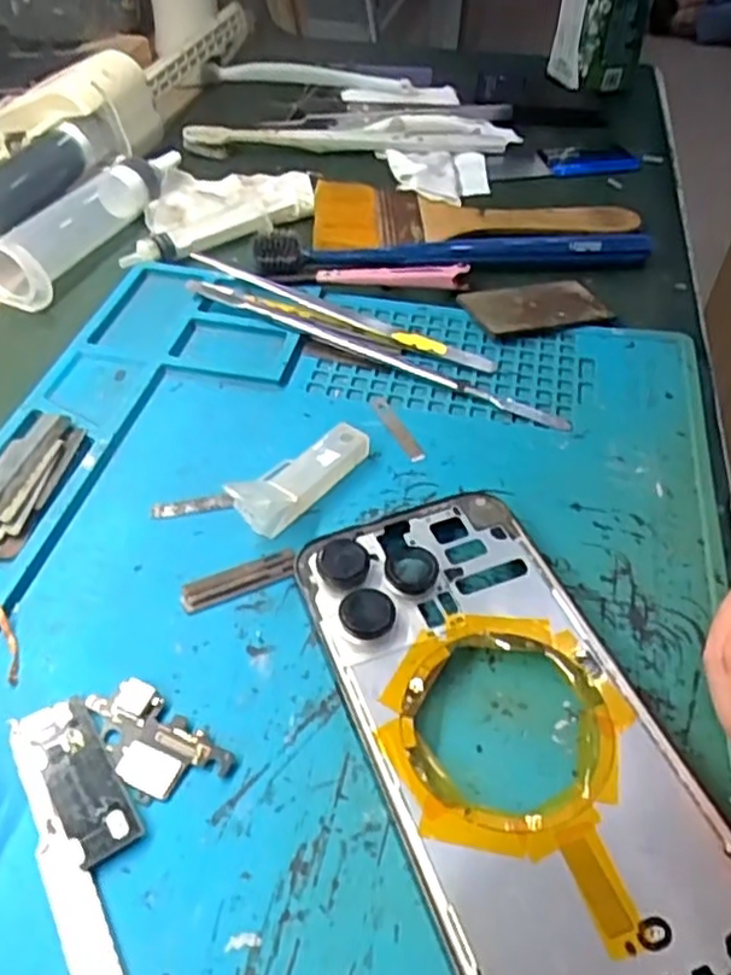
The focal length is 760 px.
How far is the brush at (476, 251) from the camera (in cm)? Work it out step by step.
Opposite edges: (252, 251), (651, 251)
Real size across the view ≈ 18.5 cm
Apparent size = 651 - 252 = 399 px
Depth = focal length · real size / apparent size = 760 · 18.5 / 399 = 35.2 cm
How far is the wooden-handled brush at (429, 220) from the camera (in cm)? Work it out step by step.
Opposite edges: (314, 202), (637, 231)
Real size across the view ≈ 16.6 cm
Apparent size = √((637 - 314)² + (231 - 202)²) = 324 px
Depth = focal length · real size / apparent size = 760 · 16.6 / 324 = 38.9 cm
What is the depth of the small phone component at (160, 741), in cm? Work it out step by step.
Opposite edges: (120, 684), (227, 777)
Real size across the view ≈ 3.6 cm
Apparent size = √((227 - 120)² + (777 - 684)²) = 142 px
Depth = focal length · real size / apparent size = 760 · 3.6 / 142 = 19.3 cm
